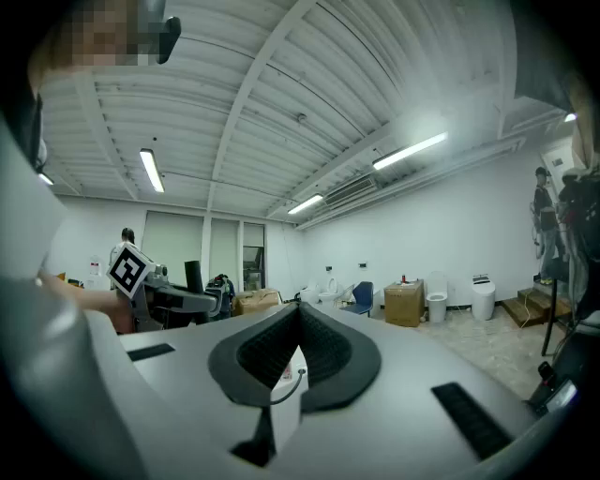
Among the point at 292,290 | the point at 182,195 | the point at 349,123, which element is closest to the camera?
the point at 349,123

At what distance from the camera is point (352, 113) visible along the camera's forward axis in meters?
1.361

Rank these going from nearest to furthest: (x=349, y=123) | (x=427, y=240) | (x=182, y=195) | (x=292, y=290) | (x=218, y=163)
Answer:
1. (x=349, y=123)
2. (x=218, y=163)
3. (x=427, y=240)
4. (x=182, y=195)
5. (x=292, y=290)

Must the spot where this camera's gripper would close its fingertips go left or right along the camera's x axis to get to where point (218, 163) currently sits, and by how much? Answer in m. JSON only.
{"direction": "left", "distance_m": 1.233}

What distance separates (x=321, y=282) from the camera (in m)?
4.293

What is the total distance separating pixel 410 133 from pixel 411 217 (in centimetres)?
163.7

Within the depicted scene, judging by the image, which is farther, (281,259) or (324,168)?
(281,259)

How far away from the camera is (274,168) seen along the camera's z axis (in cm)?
233.6

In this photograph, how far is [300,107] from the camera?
1275 mm

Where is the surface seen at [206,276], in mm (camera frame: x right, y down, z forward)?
(-2328, 938, 3017)

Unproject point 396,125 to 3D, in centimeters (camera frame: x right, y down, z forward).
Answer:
(118.1, -142.1, 132.2)

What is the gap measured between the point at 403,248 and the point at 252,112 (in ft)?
11.227

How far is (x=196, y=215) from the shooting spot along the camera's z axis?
3.115 meters

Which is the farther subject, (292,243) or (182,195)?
(292,243)

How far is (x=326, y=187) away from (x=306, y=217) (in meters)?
1.657

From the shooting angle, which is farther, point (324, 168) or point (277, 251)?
point (277, 251)

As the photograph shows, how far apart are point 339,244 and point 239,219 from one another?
2.929 metres

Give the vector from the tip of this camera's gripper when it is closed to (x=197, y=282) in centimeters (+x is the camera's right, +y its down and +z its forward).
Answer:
(-19.4, 3.3, 12.3)

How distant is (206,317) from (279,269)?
414.8cm

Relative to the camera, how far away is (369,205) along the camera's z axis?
126.60 inches

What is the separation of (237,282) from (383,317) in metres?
3.551

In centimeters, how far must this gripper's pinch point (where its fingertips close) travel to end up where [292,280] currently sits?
451.7

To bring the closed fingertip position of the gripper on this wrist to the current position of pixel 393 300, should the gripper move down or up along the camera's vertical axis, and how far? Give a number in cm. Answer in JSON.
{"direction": "down", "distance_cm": 97.3}

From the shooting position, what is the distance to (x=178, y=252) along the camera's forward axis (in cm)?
275.1

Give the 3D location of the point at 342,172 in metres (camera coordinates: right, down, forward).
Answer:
(0.767, -1.254, 2.526)

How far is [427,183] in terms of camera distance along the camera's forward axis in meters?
2.130

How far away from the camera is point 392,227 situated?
2.823 m
